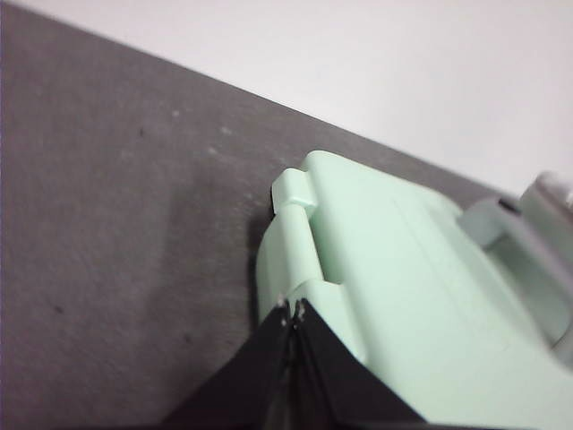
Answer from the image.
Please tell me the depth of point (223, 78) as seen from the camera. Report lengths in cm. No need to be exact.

Approx. 68 cm

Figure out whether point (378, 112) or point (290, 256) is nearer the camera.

Point (290, 256)

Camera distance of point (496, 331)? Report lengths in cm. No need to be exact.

Approx. 24 cm

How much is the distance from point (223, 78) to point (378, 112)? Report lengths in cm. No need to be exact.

Approx. 29 cm

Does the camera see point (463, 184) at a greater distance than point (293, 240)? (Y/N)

Y

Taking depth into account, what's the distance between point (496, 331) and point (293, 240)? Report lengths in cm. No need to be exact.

Approx. 13 cm

